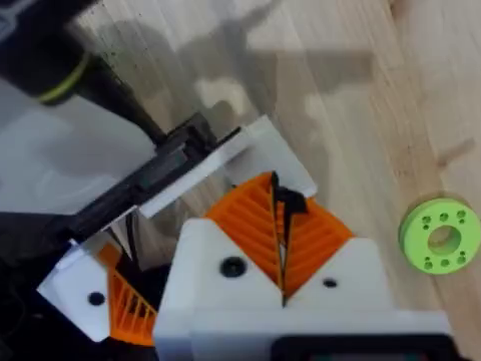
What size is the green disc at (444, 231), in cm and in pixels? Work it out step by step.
Real span: about 8.7 cm
Edges: (412, 264), (469, 208)
Span in the image = sqrt((469 - 412)^2 + (264 - 208)^2) = 80 px
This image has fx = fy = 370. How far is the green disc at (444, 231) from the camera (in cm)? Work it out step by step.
Depth = focal length * real span / span in the image = 370 * 8.7 / 80 = 40.2 cm
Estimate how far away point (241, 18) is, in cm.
35.0
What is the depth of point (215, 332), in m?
0.11
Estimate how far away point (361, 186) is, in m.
0.40
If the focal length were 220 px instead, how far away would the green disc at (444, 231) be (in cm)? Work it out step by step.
Depth = focal length * real span / span in the image = 220 * 8.7 / 80 = 23.9 cm
